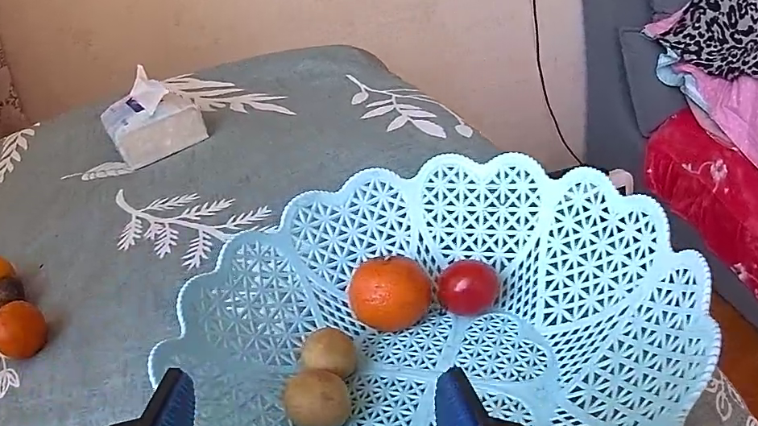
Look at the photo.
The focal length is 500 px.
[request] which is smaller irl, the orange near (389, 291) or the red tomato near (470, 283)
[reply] the red tomato
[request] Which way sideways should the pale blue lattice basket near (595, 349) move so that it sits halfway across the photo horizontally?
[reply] left
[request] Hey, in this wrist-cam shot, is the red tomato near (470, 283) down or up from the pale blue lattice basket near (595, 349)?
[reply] up
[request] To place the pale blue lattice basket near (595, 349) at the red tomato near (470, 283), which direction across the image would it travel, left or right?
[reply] left
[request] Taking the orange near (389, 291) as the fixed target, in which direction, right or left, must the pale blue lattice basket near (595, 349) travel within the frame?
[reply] left
